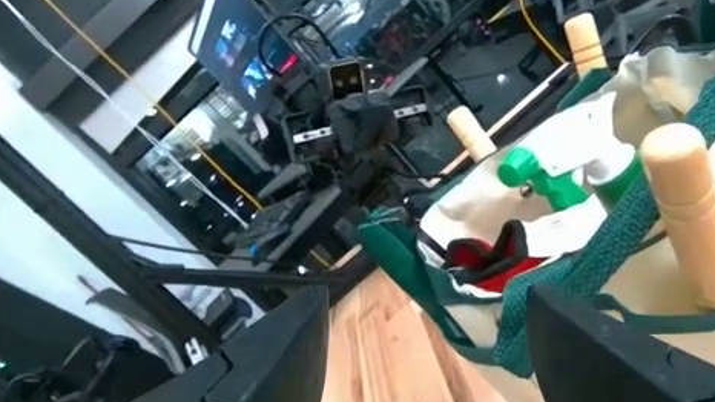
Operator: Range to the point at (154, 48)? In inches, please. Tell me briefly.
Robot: The depth is 159.2 in.
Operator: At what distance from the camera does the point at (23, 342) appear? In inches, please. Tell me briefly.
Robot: Close to 105.2 in.
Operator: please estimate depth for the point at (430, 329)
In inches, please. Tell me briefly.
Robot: 19.9 in, roughly.
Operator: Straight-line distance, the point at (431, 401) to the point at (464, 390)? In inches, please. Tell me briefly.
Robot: Roughly 1.3 in in a straight line.
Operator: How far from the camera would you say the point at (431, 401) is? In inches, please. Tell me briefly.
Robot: 16.1 in, roughly.
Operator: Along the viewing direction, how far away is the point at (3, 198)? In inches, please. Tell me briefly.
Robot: Close to 126.2 in.
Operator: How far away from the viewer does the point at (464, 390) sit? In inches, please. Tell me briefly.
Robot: Estimated at 15.4 in.
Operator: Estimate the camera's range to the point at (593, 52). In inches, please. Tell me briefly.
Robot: Around 11.5 in.
